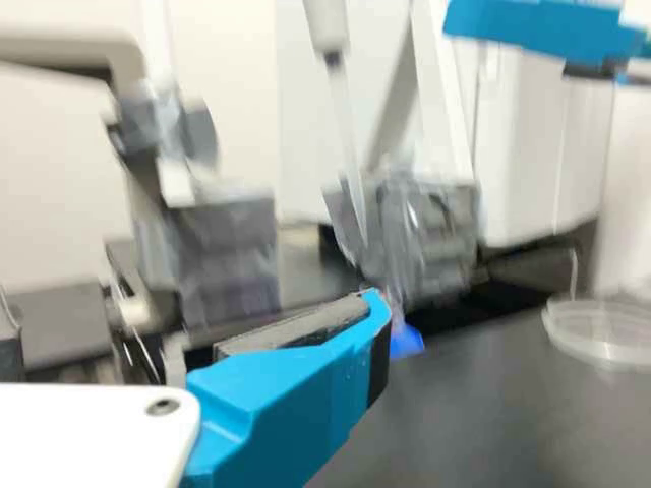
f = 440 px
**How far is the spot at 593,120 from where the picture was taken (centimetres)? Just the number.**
58.8

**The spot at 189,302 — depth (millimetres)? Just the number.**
356

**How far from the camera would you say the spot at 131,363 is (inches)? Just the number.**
15.4

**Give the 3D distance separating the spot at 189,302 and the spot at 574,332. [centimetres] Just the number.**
30.1

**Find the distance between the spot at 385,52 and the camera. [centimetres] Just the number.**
54.4

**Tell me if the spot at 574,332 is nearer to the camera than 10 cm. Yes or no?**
no

